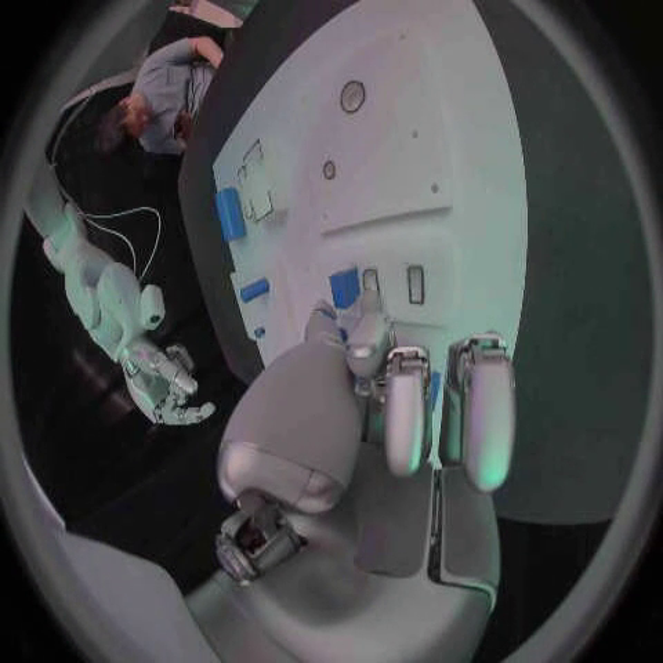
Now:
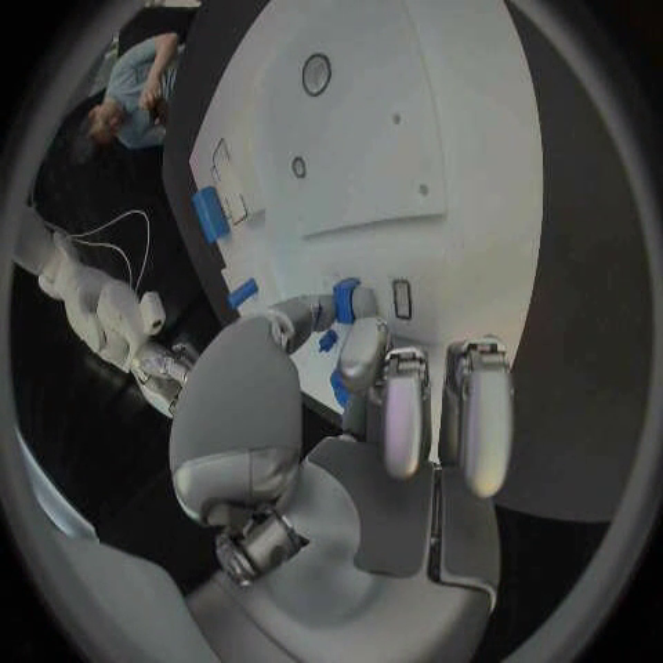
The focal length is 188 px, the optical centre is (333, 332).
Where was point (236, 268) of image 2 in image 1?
[248, 269]
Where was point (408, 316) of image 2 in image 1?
[419, 301]
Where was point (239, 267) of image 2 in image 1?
[251, 267]
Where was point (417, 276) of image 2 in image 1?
[426, 265]
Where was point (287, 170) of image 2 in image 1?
[319, 172]
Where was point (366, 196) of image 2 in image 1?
[386, 194]
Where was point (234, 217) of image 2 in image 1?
[256, 214]
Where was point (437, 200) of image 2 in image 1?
[445, 196]
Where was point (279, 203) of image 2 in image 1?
[303, 203]
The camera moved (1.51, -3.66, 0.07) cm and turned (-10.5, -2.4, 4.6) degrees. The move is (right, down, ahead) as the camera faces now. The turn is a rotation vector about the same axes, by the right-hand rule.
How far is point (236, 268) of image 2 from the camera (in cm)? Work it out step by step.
Match in image 1: (248, 269)
Lens distortion: too large to triangulate
Estimated depth: about 24.8 cm
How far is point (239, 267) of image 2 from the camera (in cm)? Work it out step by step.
Match in image 1: (251, 267)
Lens distortion: too large to triangulate
Estimated depth: about 24.1 cm
